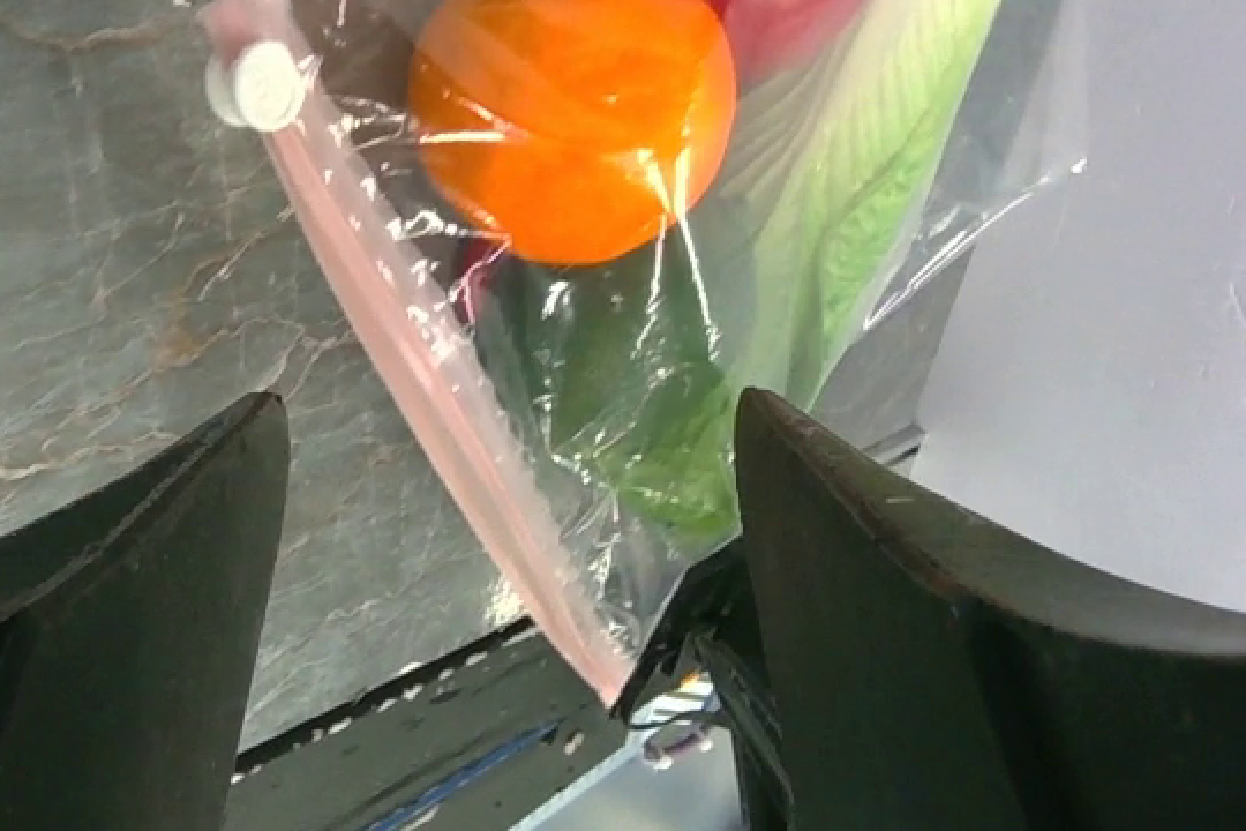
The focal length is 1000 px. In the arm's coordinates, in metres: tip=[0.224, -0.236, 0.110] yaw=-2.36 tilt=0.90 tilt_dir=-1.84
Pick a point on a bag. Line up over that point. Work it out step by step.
Bag: pixel (644, 148)
Going straight down, the gripper lands at: (153, 228)
Offset right in the picture: about 0.076 m
Offset up in the picture: about 0.013 m
Picture right, in the arm's axes = (cos(yaw), sin(yaw)) = (cos(-2.36), sin(-2.36)) = (-0.710, -0.704)
Picture up, in the arm's axes = (-sin(yaw), cos(yaw)) = (0.704, -0.710)
Move = offset right * picture right + offset up * picture up = 0.076 * (-0.710, -0.704) + 0.013 * (0.704, -0.710) = (-0.045, -0.063) m
New position = tip + move = (0.224, -0.236) + (-0.045, -0.063) = (0.179, -0.299) m
Length of the move = sqrt((-0.045)^2 + (-0.063)^2) = 0.077 m
Lined up before moving (within 0.02 m)? 0.077 >= 0.02, so no
